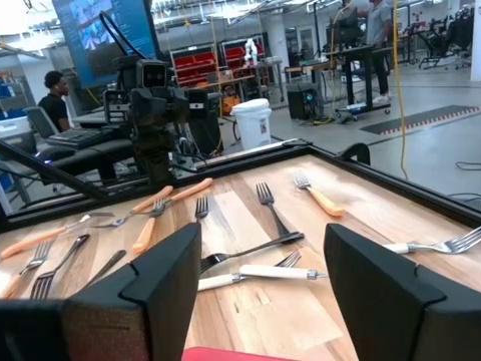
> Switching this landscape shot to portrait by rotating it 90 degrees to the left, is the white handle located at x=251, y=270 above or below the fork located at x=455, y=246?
below
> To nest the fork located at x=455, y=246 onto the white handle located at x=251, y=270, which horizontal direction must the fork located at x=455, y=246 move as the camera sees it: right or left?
left
